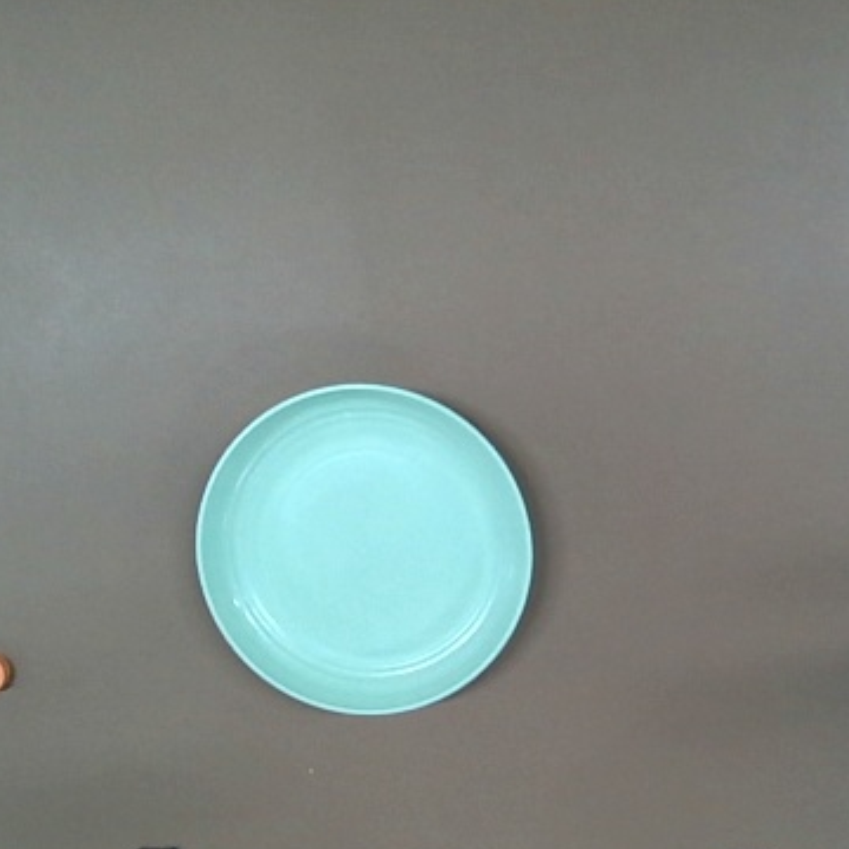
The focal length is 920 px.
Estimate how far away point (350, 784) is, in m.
0.592
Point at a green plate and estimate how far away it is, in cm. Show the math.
Position in the image: (362, 522)
Edges: (196, 549), (531, 549)
Apparent size = 531 − 196 = 335 px
Physical size ≈ 19.8 cm
Depth = focal length × physical size ÷ apparent size = 920 × 19.8 ÷ 335 = 54.4 cm
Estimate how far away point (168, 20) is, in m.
0.510
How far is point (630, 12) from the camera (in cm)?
50.8
